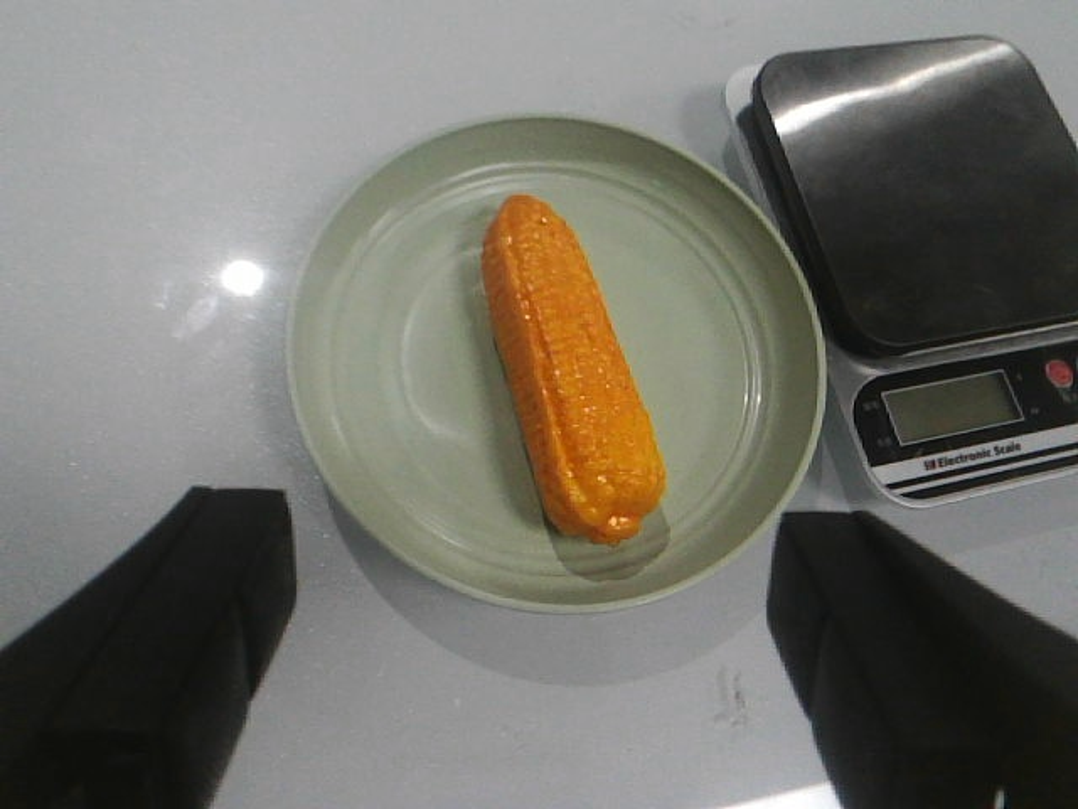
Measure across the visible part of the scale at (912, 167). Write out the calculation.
Actual span: about 19.6 cm
Edges: (881, 45), (986, 491)
Span in the image = sqrt((986 - 881)^2 + (491 - 45)^2) = 458 px
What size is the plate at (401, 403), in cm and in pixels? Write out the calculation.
Actual span: about 19.4 cm
Edges: (288, 364), (822, 364)
Span in the image = 822 - 288 = 534 px
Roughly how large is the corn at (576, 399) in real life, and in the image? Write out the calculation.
Actual span: about 13.5 cm
Edges: (514, 195), (620, 540)
Span in the image = sqrt((620 - 514)^2 + (540 - 195)^2) = 361 px
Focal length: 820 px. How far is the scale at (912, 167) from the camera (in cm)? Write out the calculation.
Depth = focal length * actual span / span in the image = 820 * 19.6 / 458 = 35.1 cm
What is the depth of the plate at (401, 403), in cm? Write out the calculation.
Depth = focal length * actual span / span in the image = 820 * 19.4 / 534 = 29.8 cm
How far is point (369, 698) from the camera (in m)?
0.277
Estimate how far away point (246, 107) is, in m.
0.358
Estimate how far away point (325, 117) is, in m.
0.360
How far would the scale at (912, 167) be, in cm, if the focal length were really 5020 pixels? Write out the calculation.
Depth = focal length * actual span / span in the image = 5020 * 19.6 / 458 = 214.8 cm
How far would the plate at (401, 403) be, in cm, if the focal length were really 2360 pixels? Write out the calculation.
Depth = focal length * actual span / span in the image = 2360 * 19.4 / 534 = 85.7 cm
